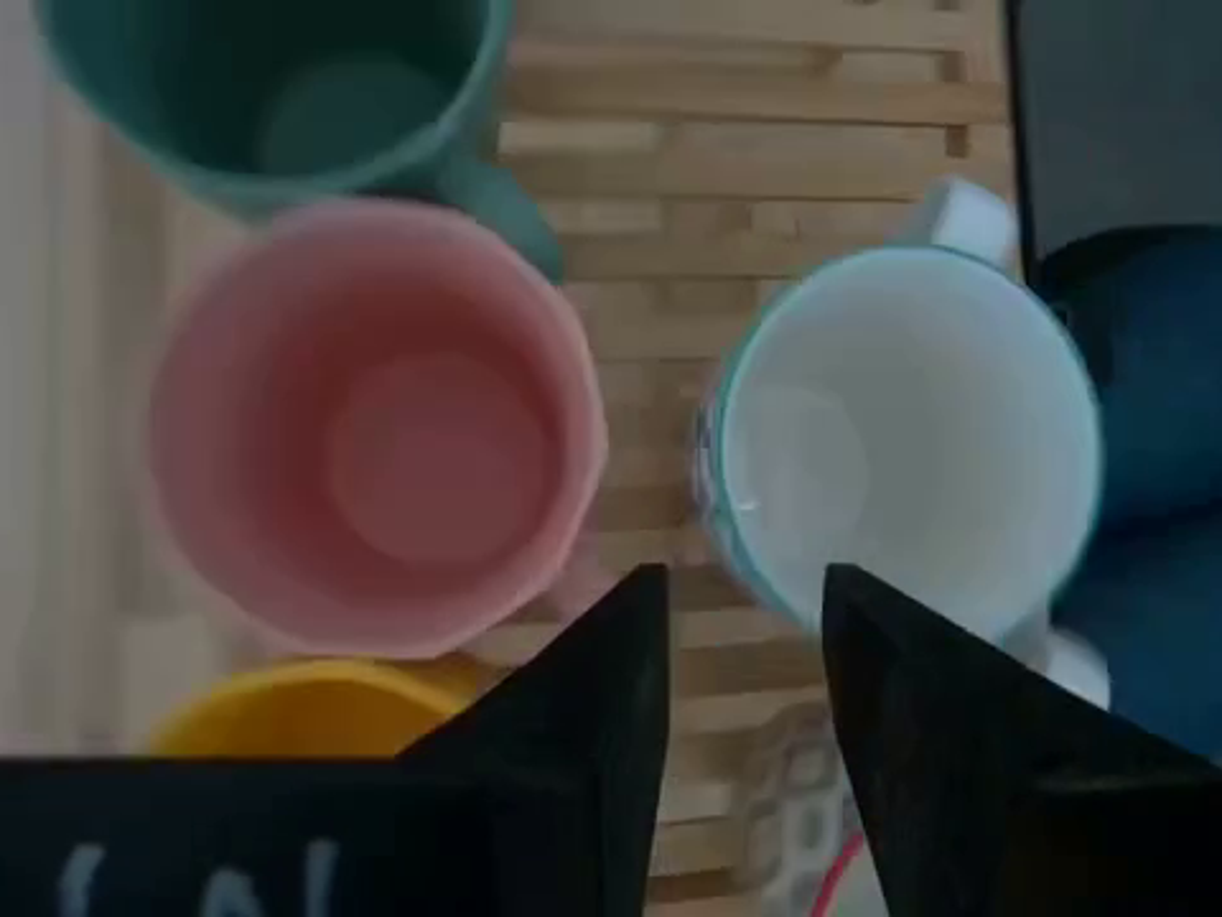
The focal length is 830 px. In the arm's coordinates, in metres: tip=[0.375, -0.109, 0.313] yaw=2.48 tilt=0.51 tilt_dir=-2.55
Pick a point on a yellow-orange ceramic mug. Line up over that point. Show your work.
Yellow-orange ceramic mug: pixel (411, 701)
Spot straight below the gripper: (601, 589)
Gap right in the picture: about -0.054 m
Gap up in the picture: about -0.020 m
Picture right, in the arm's axes = (cos(yaw), sin(yaw)) = (cos(2.48), sin(2.48)) = (-0.789, 0.614)
Picture up, in the arm's axes = (-sin(yaw), cos(yaw)) = (-0.614, -0.789)
Move = gap right * picture right + gap up * picture up = -0.054 * (-0.789, 0.614) + (-0.020) * (-0.614, -0.789) = (0.055, -0.017) m
Goal = tip + move = (0.375, -0.109) + (0.055, -0.017) = (0.430, -0.126) m
Distance to move = sqrt(0.055^2 + (-0.017)^2) = 0.058 m
Lined up already (within 0.02 m)? 0.058 >= 0.02, so no
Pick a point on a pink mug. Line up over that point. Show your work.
Pink mug: pixel (378, 421)
Spot straight below the gripper: (601, 589)
Gap right in the picture: about -0.078 m
Gap up in the picture: about 0.052 m
Picture right, in the arm's axes = (cos(yaw), sin(yaw)) = (cos(2.48), sin(2.48)) = (-0.789, 0.614)
Picture up, in the arm's axes = (-sin(yaw), cos(yaw)) = (-0.614, -0.789)
Move = gap right * picture right + gap up * picture up = -0.078 * (-0.789, 0.614) + 0.052 * (-0.614, -0.789) = (0.030, -0.089) m
Goal = tip + move = (0.375, -0.109) + (0.030, -0.089) = (0.405, -0.198) m
Distance to move = sqrt(0.030^2 + (-0.089)^2) = 0.094 m
Lined up already (within 0.02 m)? 0.094 >= 0.02, so no
